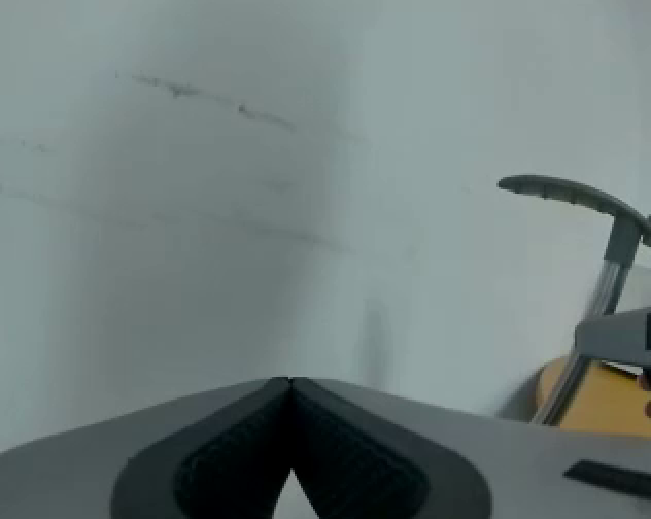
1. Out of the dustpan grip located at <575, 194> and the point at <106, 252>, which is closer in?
The dustpan grip located at <575, 194> is nearer.
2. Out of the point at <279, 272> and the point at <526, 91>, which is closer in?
The point at <279, 272> is nearer.
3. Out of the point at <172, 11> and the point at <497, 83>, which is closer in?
The point at <172, 11> is nearer.
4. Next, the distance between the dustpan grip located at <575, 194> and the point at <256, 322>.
Just about 28.0 cm.
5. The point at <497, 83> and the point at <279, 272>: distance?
Around 39.1 cm.
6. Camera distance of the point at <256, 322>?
It's 28.7 cm away.
